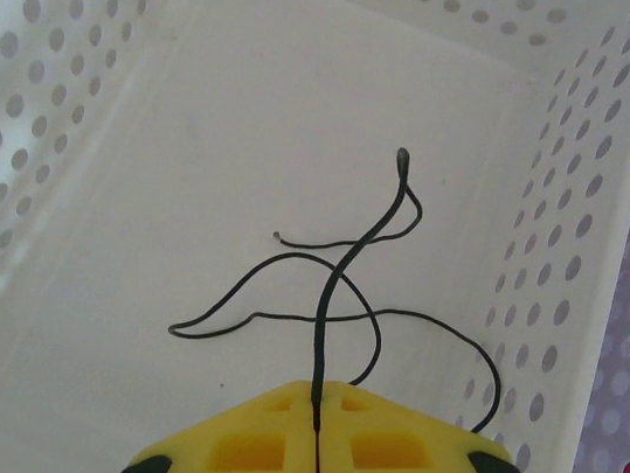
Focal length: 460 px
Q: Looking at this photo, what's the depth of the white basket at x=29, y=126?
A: The estimated depth of the white basket at x=29, y=126 from the camera is 17.2 cm.
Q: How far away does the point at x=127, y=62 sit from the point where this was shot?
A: Relative to the camera, the point at x=127, y=62 sits at a depth of 21.3 cm.
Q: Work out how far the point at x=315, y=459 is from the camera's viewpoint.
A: The picture puts the point at x=315, y=459 at a depth of 6.6 cm.
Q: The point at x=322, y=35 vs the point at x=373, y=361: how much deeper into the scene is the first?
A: Subtracting the depth of the point at x=373, y=361 from that of the point at x=322, y=35 gives 3.3 cm.
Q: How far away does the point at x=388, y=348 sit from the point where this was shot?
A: The depth at the point at x=388, y=348 is 20.0 cm.
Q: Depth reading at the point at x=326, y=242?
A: The point at x=326, y=242 has a depth from the camera of 20.9 cm.
